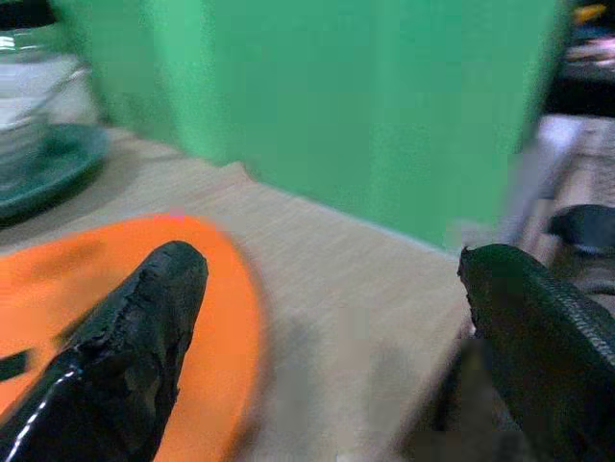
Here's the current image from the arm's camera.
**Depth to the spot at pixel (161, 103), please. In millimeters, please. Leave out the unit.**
415

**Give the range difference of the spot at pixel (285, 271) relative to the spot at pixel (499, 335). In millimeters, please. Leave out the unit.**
176

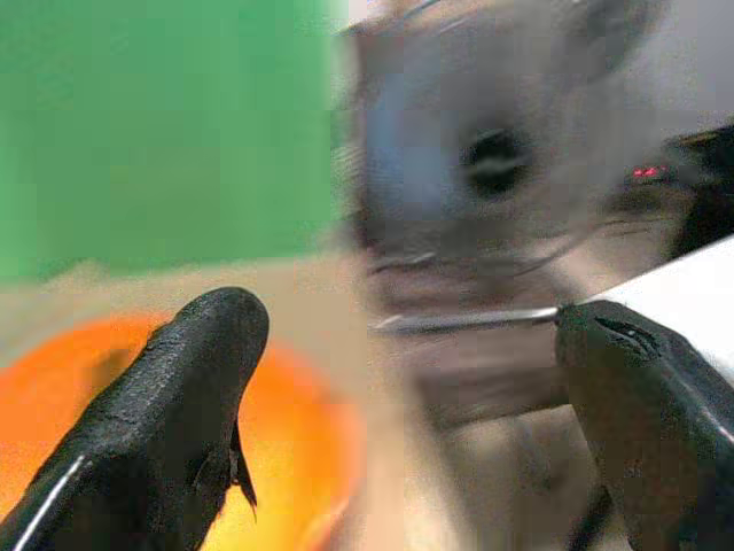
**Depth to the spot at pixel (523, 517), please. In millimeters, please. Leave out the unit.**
842

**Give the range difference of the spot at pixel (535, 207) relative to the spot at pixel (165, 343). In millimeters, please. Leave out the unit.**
782

